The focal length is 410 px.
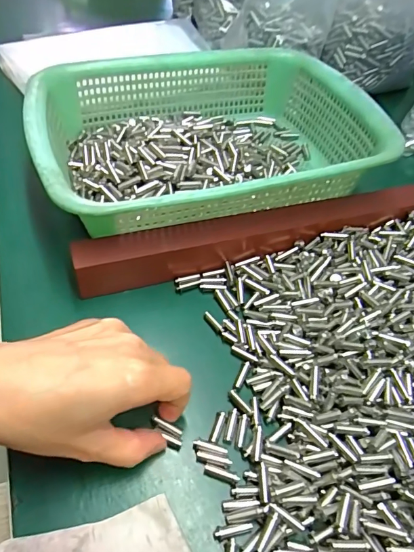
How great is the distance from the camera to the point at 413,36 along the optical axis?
0.513 metres

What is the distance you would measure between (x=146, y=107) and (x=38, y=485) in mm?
378

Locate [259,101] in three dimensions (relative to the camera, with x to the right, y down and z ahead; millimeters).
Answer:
(61, -204, 481)

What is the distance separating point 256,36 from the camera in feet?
1.653

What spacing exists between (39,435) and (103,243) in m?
0.150

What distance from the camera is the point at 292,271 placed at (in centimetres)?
34.3

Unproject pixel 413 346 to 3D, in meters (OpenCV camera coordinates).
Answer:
(0.144, 0.049, 0.286)

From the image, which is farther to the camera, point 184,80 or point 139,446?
point 184,80

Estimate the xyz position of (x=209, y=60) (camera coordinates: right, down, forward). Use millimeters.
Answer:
(2, -228, 437)

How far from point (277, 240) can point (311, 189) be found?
5.0cm

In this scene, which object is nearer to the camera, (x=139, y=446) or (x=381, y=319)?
(x=139, y=446)

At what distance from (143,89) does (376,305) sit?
317mm

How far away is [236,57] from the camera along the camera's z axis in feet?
1.456

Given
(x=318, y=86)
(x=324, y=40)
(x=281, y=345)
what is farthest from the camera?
(x=324, y=40)

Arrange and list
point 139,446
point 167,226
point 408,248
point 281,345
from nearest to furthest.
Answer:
1. point 139,446
2. point 281,345
3. point 167,226
4. point 408,248

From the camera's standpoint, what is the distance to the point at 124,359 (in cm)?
20.4

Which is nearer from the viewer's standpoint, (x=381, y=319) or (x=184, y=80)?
(x=381, y=319)

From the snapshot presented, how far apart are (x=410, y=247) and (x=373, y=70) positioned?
29.5cm

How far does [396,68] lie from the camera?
0.537m

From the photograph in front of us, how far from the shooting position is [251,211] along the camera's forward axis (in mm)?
339

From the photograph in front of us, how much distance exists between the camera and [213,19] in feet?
1.954

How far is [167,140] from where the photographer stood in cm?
36.3

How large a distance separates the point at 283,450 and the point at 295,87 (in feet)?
1.258
